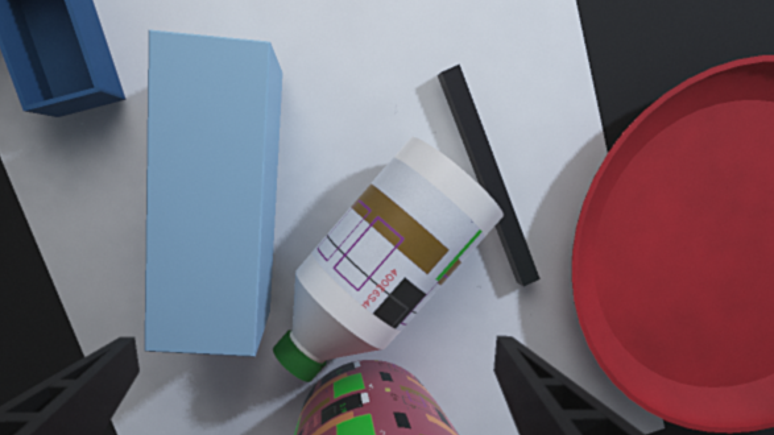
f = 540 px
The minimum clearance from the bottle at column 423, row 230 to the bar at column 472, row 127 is 8 mm.
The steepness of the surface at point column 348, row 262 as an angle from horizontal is 34 degrees.
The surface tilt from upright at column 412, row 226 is 77 degrees.
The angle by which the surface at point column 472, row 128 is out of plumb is 89 degrees.
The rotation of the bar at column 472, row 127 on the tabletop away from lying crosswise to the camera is 67 degrees.
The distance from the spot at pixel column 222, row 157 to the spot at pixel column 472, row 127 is 154 mm.
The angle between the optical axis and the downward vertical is 9 degrees.
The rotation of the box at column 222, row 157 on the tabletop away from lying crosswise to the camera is 85 degrees.
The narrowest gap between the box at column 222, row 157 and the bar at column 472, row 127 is 92 mm.
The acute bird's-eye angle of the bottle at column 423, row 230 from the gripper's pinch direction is 49 degrees.
